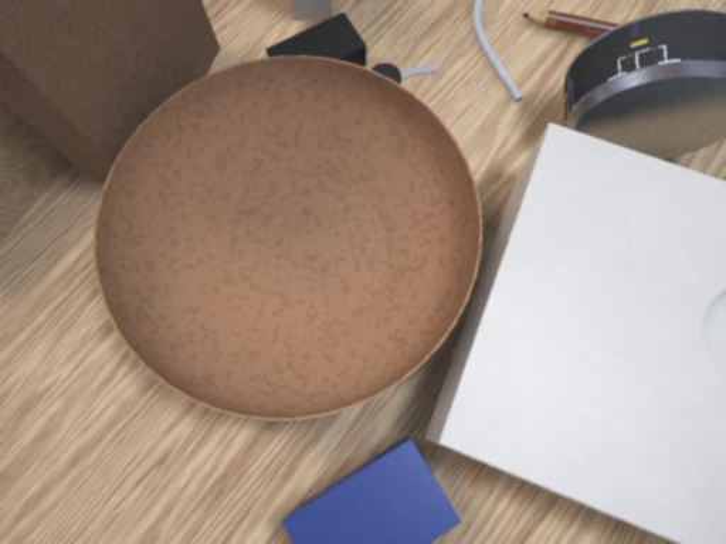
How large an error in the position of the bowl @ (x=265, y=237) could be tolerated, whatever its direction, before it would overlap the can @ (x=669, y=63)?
Approximately 6 centimeters.
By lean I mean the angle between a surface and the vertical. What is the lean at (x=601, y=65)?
Approximately 32°.
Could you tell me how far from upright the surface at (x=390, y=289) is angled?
Approximately 65°.
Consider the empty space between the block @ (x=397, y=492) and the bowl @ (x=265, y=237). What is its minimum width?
Approximately 2 centimeters.
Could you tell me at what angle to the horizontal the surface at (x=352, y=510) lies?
Approximately 0°.
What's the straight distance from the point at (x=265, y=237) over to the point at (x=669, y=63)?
Approximately 21 centimeters.
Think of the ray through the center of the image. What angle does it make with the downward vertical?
Approximately 16°.
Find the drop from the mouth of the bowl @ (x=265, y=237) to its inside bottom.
Approximately 5 centimeters.
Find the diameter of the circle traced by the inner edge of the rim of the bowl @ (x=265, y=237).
Approximately 18 centimeters.
